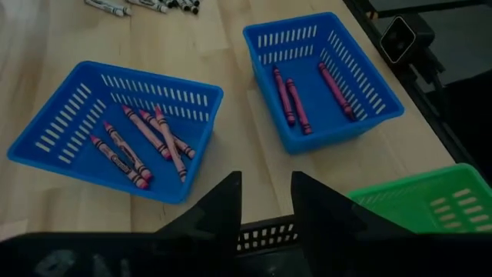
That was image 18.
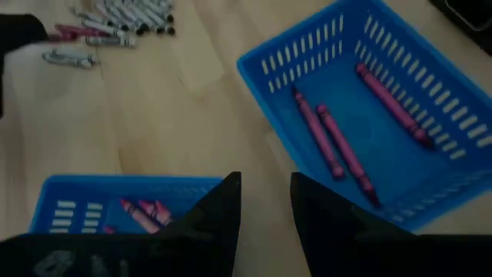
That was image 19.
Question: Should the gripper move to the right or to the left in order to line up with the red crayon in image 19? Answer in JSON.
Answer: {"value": "right"}

